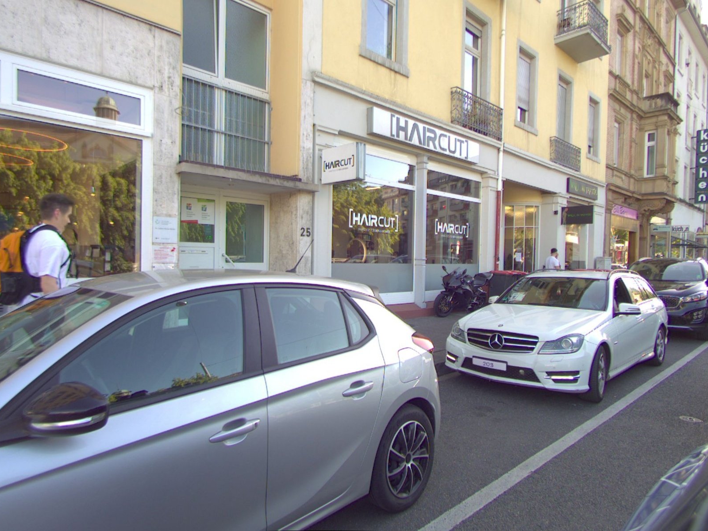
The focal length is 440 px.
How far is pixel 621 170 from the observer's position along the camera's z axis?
1998 centimetres

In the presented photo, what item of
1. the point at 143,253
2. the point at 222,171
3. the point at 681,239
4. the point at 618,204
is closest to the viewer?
the point at 143,253

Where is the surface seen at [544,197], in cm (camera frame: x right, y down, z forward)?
(667, -233, 1598)

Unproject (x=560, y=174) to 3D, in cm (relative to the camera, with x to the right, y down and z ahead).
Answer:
(699, -299, 1550)

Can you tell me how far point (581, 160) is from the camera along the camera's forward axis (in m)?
16.6

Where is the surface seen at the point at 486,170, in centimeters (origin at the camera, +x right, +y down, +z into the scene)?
(358, -251, 1228)

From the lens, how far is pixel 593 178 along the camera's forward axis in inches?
699

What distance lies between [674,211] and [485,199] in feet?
68.9

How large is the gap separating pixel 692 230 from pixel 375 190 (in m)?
26.3

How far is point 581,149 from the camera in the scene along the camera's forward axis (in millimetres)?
16510

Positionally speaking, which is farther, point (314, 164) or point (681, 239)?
point (681, 239)

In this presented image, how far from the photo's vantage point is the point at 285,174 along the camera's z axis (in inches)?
282

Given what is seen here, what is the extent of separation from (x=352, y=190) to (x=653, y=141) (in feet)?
52.6

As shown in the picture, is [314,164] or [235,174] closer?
[235,174]

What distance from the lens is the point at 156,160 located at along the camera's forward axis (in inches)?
230

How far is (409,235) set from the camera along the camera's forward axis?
410 inches

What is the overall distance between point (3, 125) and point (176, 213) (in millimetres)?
2370

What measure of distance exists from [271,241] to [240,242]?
48.5 inches

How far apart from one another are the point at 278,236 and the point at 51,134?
380cm

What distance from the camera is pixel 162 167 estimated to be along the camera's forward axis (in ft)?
19.4

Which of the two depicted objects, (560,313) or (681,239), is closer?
(560,313)

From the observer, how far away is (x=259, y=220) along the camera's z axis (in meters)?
8.57

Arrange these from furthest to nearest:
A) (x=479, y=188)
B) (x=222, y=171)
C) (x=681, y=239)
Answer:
(x=681, y=239) → (x=479, y=188) → (x=222, y=171)
